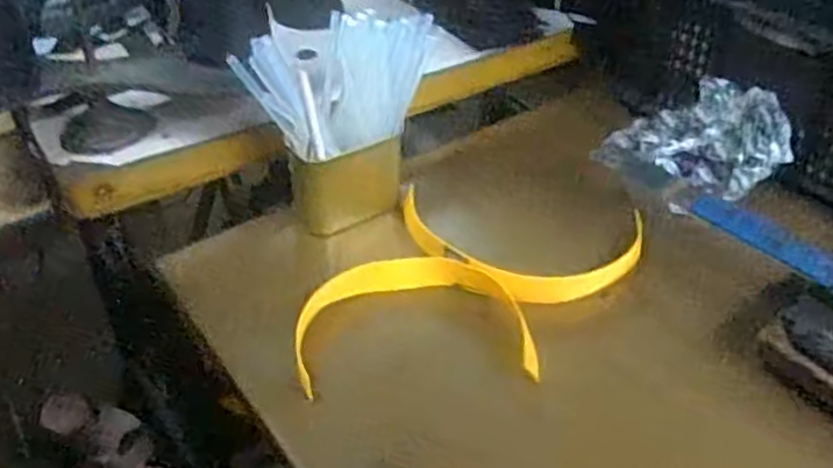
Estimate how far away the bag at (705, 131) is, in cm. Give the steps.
Endpoints: (594, 156), (792, 128)
Real size ≈ 19.3 cm
Apparent size = √((792 − 594)² + (156 − 128)²) = 200 px
Focal length ≈ 730 px
Depth = focal length × real size / apparent size = 730 × 19.3 / 200 = 70.4 cm
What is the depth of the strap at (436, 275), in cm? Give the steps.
Endpoints: (308, 297), (632, 268)
Real size ≈ 25.7 cm
Apparent size = √((632 − 308)² + (297 − 268)²) = 325 px
Depth = focal length × real size / apparent size = 730 × 25.7 / 325 = 57.7 cm
